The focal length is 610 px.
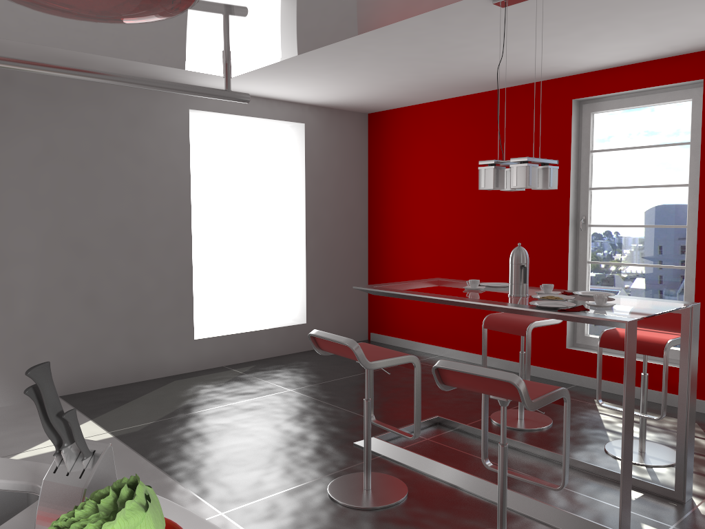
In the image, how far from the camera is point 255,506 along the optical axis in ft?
9.92

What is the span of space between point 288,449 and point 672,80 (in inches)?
149

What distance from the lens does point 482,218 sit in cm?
583

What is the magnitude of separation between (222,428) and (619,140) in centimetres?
379

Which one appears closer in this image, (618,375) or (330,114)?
(618,375)

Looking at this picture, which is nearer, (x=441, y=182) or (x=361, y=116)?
(x=441, y=182)

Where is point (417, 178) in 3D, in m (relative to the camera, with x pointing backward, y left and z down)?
(-6.43, -0.68, -0.90)

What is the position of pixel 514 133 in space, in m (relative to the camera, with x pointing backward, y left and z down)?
(-5.52, -1.47, -1.19)

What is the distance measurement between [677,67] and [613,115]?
599 mm

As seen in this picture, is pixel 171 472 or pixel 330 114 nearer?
pixel 171 472

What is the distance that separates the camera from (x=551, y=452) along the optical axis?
11.8 feet

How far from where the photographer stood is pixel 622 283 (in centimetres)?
498

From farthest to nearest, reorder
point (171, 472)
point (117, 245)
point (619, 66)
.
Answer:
point (117, 245)
point (619, 66)
point (171, 472)

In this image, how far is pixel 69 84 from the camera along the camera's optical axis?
4.82 meters

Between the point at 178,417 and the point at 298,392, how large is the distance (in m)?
1.02

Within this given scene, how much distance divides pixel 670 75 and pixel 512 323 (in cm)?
223

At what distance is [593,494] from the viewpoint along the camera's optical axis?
3.14 m

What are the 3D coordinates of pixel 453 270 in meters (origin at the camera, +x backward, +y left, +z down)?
(-6.13, -1.01, 0.06)

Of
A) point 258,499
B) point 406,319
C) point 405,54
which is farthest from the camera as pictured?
point 406,319

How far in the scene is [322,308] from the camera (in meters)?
6.66

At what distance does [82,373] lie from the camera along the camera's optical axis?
5.02m

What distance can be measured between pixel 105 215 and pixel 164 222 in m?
0.51

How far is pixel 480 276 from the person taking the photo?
5.88m
